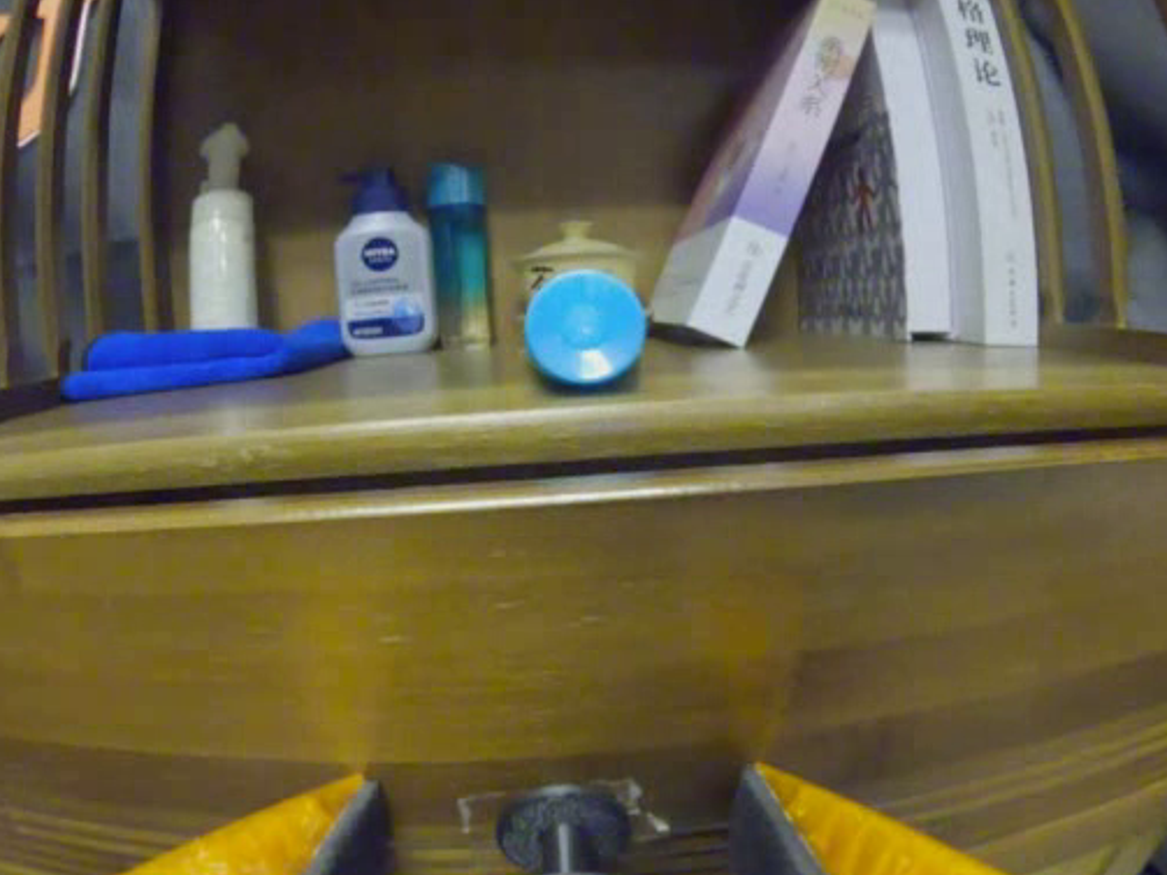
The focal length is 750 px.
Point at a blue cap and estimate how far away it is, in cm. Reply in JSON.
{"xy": [590, 316], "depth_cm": 18.9}
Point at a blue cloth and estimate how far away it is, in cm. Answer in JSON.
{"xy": [135, 363], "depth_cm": 35.3}
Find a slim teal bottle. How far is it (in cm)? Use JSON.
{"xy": [455, 184], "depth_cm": 44.6}
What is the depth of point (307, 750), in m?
0.138
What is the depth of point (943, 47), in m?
0.286
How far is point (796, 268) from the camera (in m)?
0.491
